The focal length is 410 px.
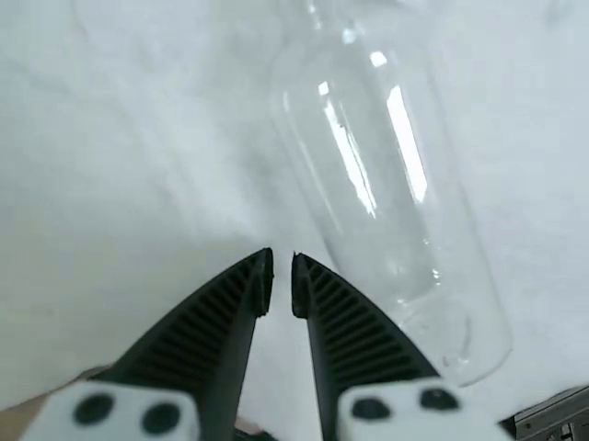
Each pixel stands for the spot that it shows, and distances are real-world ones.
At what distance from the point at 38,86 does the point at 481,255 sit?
0.160 metres

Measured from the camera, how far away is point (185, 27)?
0.124m

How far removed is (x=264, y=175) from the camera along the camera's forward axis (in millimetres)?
139

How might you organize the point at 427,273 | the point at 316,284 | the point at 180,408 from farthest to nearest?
the point at 427,273
the point at 316,284
the point at 180,408

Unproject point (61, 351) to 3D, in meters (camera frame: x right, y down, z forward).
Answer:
(-0.080, 0.044, 0.139)

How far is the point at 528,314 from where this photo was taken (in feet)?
0.559

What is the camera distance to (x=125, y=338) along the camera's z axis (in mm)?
142

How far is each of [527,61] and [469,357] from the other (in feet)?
0.383

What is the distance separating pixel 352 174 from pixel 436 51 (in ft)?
0.159

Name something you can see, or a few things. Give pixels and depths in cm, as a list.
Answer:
- lone bottle (396, 184): 15.0 cm

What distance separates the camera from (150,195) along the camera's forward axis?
13.3 centimetres

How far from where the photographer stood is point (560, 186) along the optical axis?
0.522ft

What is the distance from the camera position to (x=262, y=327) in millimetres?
153

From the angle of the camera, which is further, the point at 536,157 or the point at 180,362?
the point at 536,157

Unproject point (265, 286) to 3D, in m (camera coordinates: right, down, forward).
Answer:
(-0.012, 0.020, 0.129)

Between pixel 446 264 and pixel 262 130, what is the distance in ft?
0.286

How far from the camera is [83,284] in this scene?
5.33 inches

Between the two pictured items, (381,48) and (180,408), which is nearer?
(180,408)
